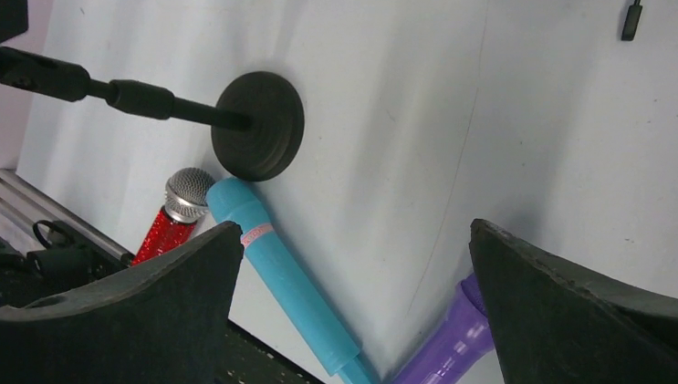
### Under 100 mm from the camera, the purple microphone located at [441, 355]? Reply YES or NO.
NO

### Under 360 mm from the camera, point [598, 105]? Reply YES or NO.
YES

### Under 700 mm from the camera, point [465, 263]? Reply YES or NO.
YES

